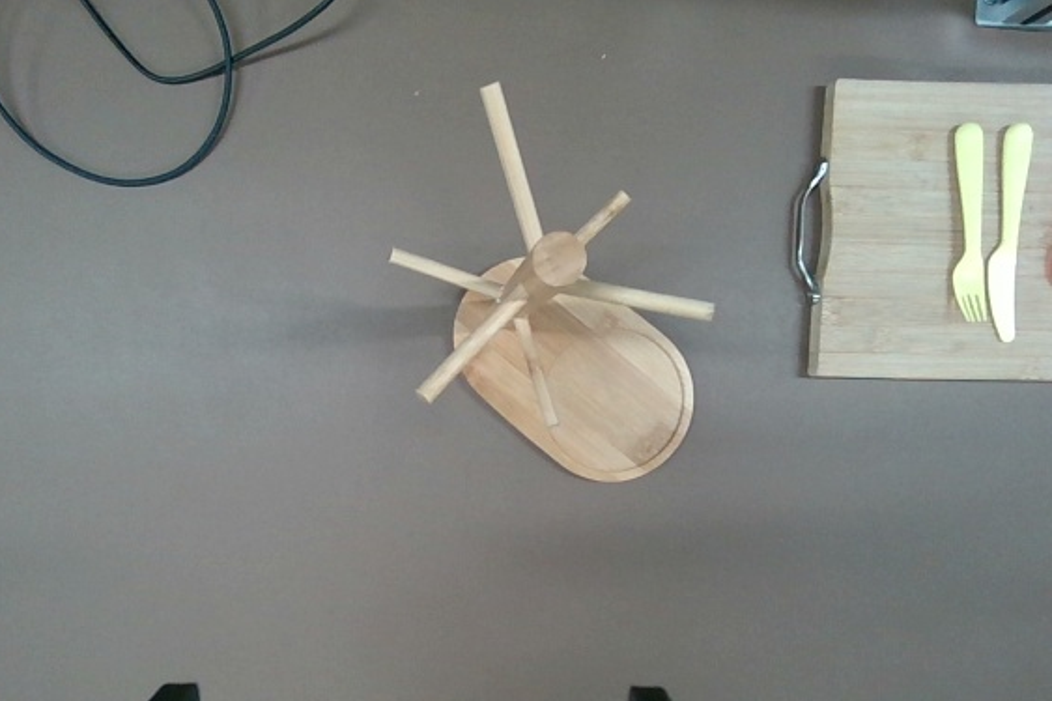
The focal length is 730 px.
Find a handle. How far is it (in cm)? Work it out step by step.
Location: (1017, 143)
Edge pixels: (1007, 241), (1020, 124)
Span in the image = sqrt((1020 - 1007)**2 + (241 - 124)**2) = 118 px
Actual span ~ 9.2 cm
Depth = focal length * actual span / span in the image = 730 * 9.2 / 118 = 56.9 cm
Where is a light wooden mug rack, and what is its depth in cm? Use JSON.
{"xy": [626, 404], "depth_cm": 60.6}
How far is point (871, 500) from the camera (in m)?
0.631
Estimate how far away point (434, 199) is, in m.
0.593
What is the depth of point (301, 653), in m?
0.630
